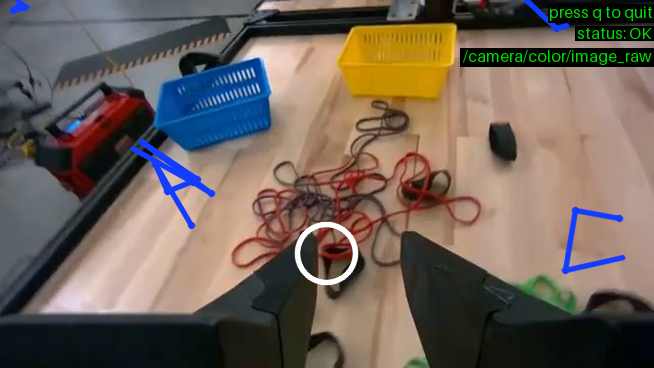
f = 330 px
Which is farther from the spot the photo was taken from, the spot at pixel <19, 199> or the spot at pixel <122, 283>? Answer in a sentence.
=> Ranking the spot at pixel <19, 199> and the spot at pixel <122, 283> by depth, the farther comes out as the spot at pixel <19, 199>.
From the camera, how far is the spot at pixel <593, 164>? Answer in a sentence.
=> From the lens, the spot at pixel <593, 164> is about 34.1 cm away.
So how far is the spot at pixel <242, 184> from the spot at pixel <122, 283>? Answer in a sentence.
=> The estimated distance from the spot at pixel <122, 283> to the spot at pixel <242, 184> is 16.0 cm.
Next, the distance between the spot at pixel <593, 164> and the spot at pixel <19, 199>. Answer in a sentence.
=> The segment joining the spot at pixel <593, 164> and the spot at pixel <19, 199> has a length of 240.7 cm.
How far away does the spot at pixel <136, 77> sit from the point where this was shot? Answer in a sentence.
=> The depth of the spot at pixel <136, 77> is 251.5 cm.
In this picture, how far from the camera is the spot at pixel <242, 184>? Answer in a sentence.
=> From the lens, the spot at pixel <242, 184> is about 40.0 cm away.
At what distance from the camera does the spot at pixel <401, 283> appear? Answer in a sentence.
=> The spot at pixel <401, 283> appears at a camera distance of 28.9 cm.
